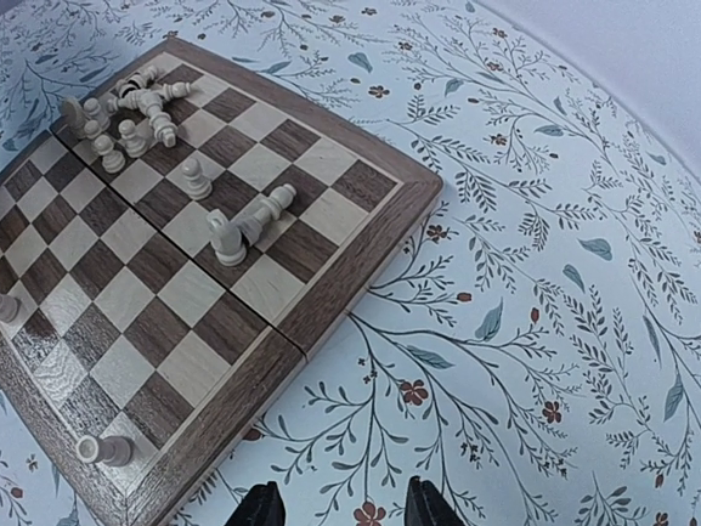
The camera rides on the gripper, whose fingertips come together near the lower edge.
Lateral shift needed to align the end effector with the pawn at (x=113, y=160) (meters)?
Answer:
left 0.151
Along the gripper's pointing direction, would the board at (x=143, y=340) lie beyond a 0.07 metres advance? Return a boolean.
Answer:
true
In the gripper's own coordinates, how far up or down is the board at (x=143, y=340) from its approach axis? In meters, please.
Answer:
down 0.027
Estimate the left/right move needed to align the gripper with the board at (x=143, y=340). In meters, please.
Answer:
left 0.105
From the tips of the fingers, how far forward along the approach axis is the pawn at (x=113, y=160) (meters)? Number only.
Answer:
0.196
